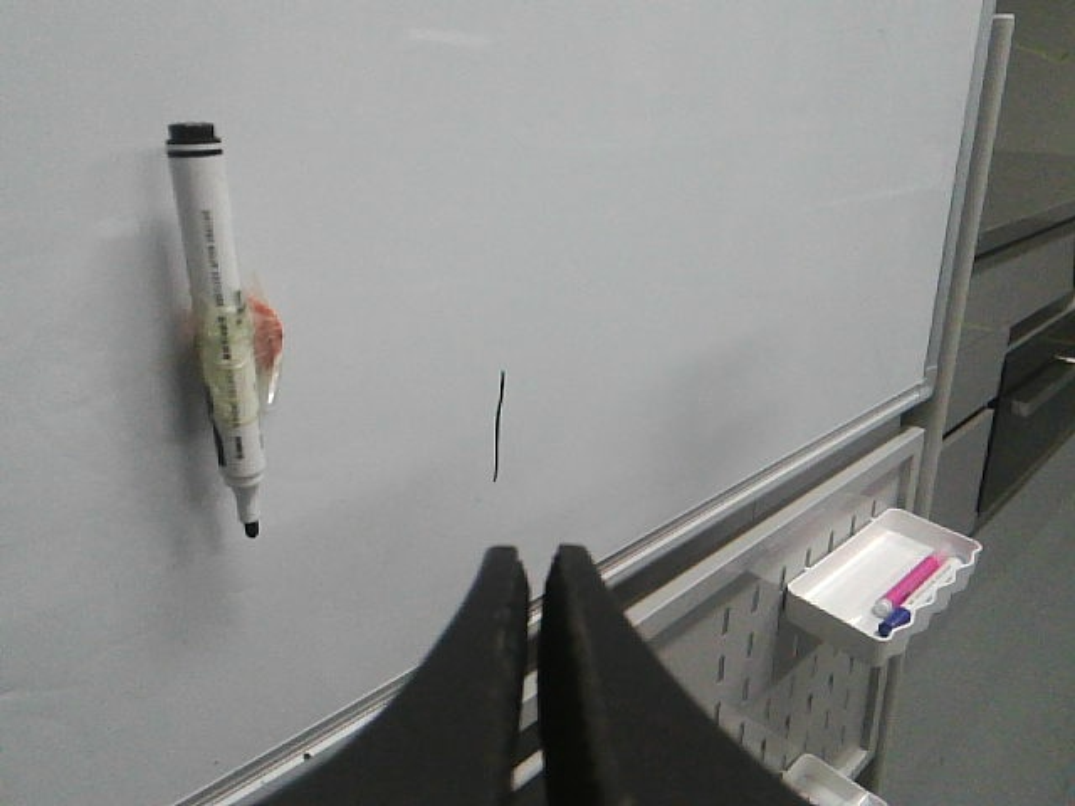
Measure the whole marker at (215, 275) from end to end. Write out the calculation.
True size ≈ 13.5 cm
Edges: (192, 122), (255, 534)
Apparent size = √((255 − 192)² + (534 − 122)²) = 417 px
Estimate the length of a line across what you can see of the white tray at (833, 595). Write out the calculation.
True size ≈ 9.5 cm
Edges: (843, 544), (927, 623)
Apparent size = √((927 − 843)² + (623 − 544)²) = 115 px
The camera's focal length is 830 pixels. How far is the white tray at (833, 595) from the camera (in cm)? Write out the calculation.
Distance from the camera = focal length × true size / apparent size = 830 × 9.5 / 115 = 68.6 cm
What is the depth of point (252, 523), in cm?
28.3
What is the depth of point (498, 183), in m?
0.349
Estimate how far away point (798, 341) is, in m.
0.582
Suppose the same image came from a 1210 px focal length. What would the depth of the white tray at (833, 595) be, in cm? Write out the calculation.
Distance from the camera = focal length × true size / apparent size = 1210 × 9.5 / 115 = 100.0 cm
